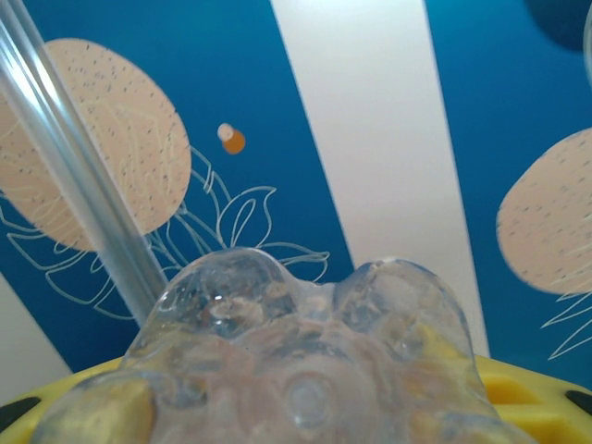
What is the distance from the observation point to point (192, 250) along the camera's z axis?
0.456 m

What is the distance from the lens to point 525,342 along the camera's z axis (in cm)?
40.6

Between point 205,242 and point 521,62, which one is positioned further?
point 205,242

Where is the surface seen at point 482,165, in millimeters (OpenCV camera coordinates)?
(175, -53, 340)

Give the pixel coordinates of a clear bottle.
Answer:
(305, 341)

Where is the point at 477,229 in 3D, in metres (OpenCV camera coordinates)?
(0.183, 0.008, 0.366)

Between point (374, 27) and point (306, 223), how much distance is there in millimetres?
202

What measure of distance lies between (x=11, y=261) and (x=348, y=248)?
0.337m

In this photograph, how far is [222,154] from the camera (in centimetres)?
39.4

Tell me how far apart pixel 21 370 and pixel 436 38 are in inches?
18.70

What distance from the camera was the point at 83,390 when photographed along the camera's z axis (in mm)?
65

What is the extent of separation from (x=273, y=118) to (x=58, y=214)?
261 millimetres

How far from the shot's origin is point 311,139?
36.6 centimetres

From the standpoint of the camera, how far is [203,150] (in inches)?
15.65

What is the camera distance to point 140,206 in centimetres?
44.7

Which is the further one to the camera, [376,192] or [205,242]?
[205,242]

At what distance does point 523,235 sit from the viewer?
0.358 metres
